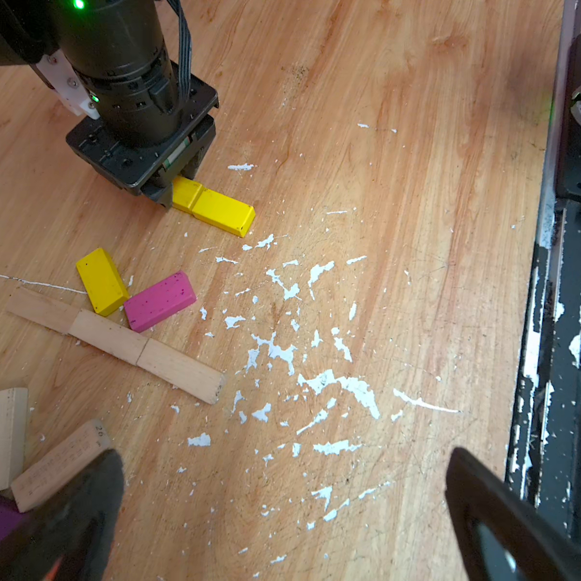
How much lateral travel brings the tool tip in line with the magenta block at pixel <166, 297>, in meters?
0.107 m left.
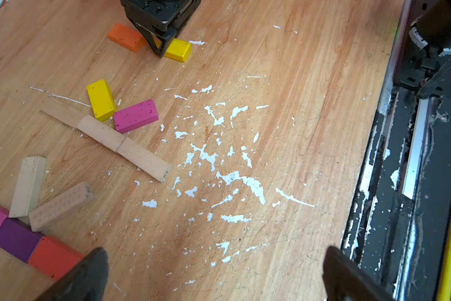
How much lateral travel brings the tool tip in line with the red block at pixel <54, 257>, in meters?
0.190 m left.
